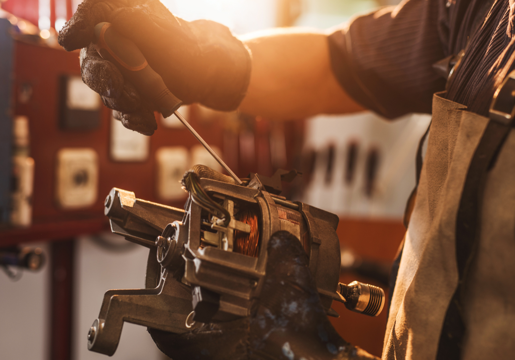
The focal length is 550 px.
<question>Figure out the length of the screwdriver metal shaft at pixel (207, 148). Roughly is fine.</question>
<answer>10 centimetres or so.</answer>
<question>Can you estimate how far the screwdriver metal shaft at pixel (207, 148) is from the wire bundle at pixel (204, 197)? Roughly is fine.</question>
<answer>~9 centimetres</answer>
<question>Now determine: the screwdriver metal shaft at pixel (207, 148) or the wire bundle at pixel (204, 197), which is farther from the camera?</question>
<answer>The screwdriver metal shaft is more distant.</answer>
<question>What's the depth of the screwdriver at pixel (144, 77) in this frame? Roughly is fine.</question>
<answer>About 49 centimetres.</answer>
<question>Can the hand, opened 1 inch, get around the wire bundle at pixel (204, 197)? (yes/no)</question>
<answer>Yes.</answer>
